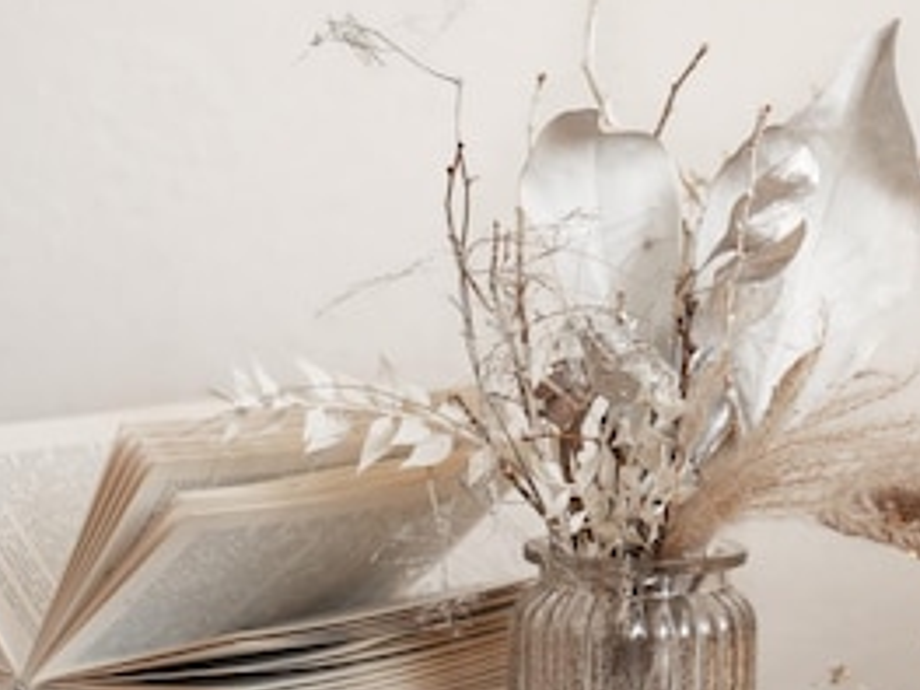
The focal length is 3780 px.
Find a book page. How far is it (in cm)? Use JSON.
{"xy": [267, 558], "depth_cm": 143.0}
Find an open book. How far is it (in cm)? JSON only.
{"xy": [187, 593], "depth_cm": 142.6}
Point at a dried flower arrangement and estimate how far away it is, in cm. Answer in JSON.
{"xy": [666, 313], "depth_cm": 140.5}
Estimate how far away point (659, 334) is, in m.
1.405
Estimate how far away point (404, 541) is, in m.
1.482
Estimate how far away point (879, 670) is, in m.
1.759
